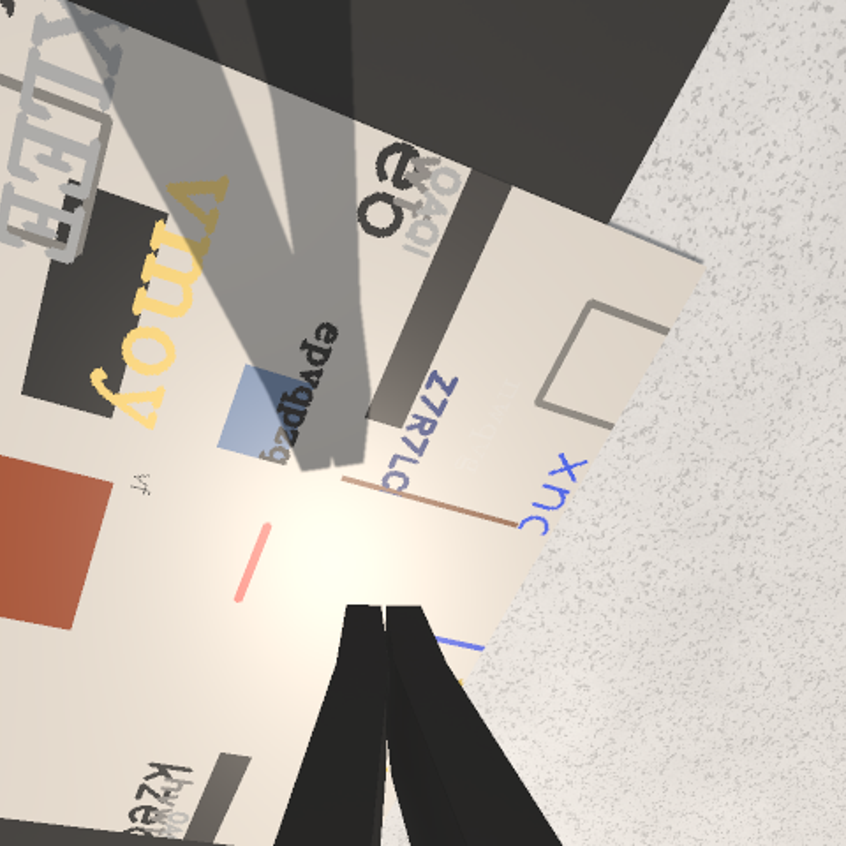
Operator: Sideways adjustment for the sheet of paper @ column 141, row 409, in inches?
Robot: That's 2.0in left.
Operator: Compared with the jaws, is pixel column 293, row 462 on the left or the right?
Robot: I'd say left.
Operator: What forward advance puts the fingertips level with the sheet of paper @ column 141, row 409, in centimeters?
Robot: Still 2.4cm.
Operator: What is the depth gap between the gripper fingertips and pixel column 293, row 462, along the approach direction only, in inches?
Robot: 1.2in forward.
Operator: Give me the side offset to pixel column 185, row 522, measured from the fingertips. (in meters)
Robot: Around 0.045m left.
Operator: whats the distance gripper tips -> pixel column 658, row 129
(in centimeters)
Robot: roughly 12.0cm
